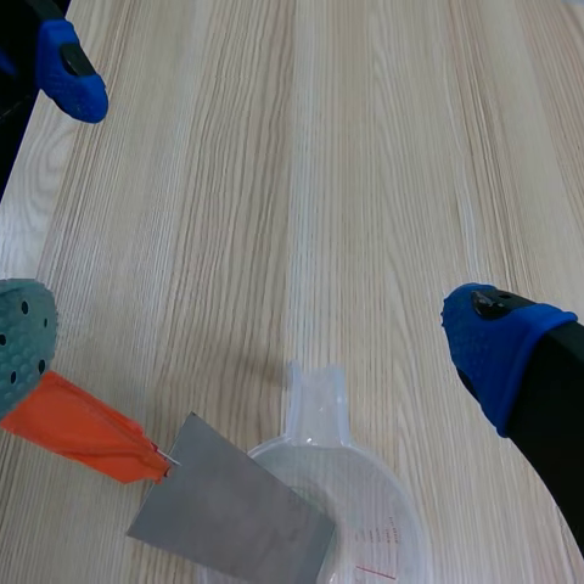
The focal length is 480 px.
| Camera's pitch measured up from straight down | 26° |
